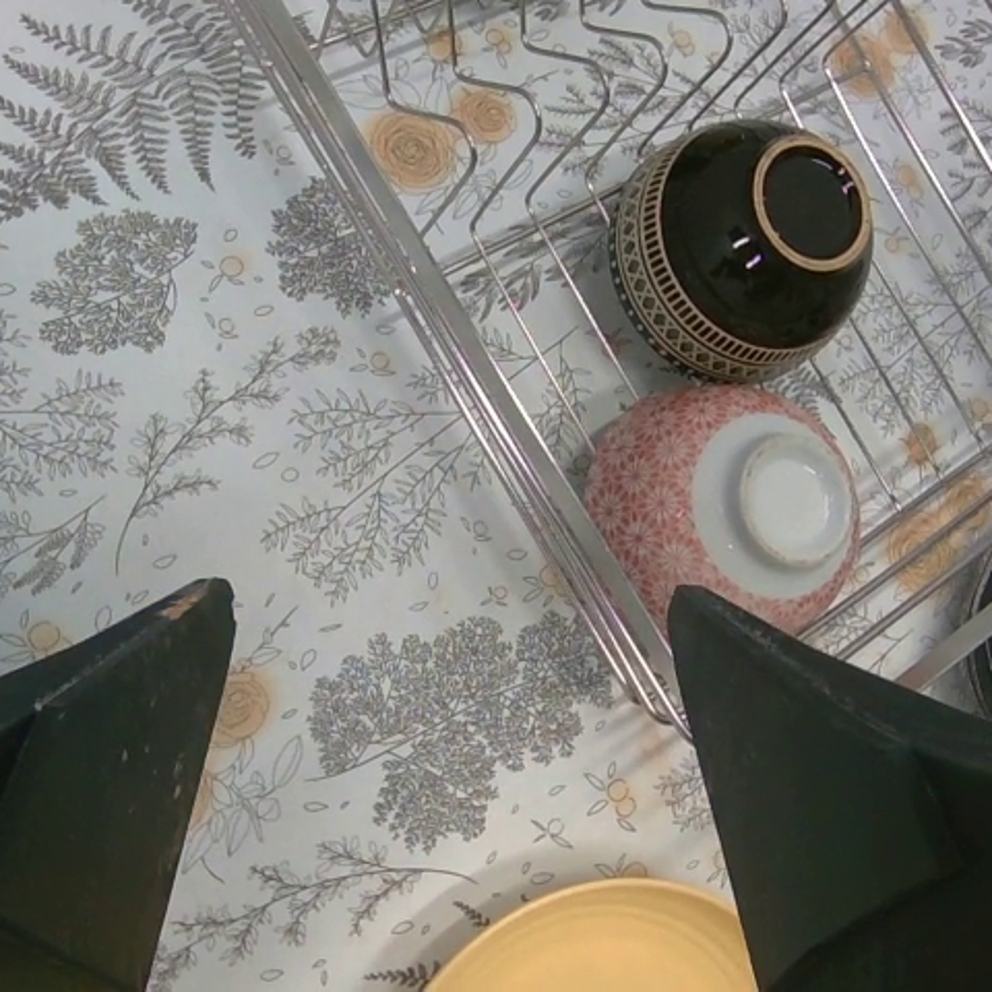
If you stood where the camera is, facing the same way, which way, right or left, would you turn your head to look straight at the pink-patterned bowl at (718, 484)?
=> Right.
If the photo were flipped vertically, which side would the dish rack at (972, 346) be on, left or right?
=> Right.
